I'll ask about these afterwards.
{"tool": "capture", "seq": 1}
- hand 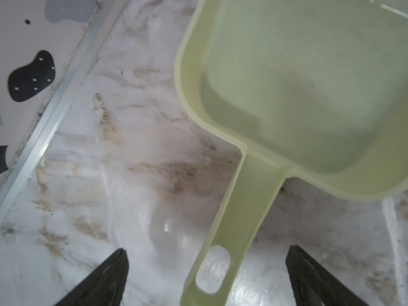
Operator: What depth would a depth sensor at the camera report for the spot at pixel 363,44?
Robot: 3.8 inches.
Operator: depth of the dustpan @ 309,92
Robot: 3.9 inches.
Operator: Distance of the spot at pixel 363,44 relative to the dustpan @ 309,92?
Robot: 1.4 inches.
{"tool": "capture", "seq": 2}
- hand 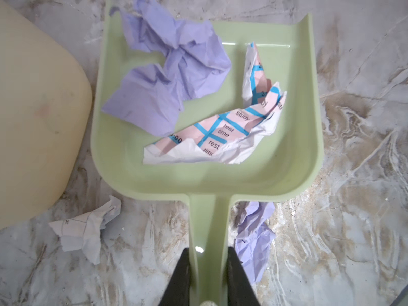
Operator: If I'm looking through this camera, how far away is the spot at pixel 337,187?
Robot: 6.8 inches.
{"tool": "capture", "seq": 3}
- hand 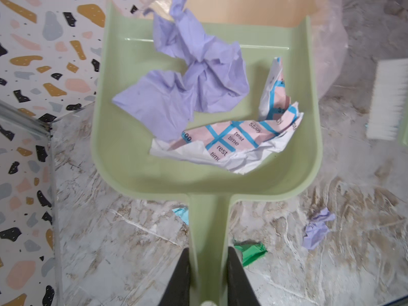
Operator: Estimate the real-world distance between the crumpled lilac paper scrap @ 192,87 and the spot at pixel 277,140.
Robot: 2.5 inches.
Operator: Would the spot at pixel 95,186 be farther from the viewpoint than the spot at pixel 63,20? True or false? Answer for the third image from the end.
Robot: False.
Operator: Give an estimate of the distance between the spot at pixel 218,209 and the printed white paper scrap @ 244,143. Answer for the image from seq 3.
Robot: 1.8 inches.
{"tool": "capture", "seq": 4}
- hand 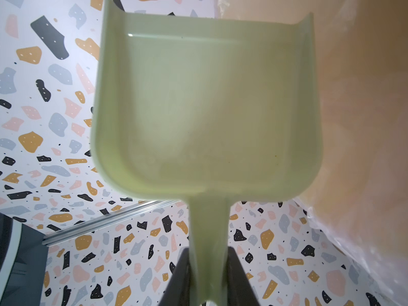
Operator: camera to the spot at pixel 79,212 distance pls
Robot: 24.7 inches.
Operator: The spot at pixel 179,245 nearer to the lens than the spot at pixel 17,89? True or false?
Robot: False.
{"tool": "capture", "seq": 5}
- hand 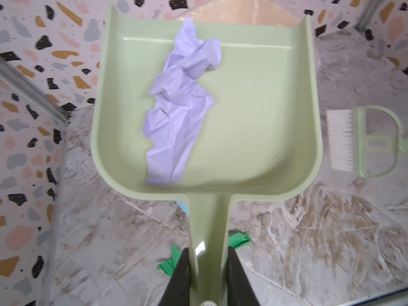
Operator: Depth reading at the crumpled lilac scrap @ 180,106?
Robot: 4.6 inches.
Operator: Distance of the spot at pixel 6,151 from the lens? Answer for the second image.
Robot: 5.0 inches.
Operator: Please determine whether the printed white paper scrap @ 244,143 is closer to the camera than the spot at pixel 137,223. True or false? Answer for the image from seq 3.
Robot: True.
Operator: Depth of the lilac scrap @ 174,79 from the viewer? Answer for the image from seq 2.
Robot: 4.2 inches.
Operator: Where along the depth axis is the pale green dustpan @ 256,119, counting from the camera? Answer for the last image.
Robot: 4.7 inches.
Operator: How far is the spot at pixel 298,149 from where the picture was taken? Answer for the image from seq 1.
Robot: 4.0 inches.
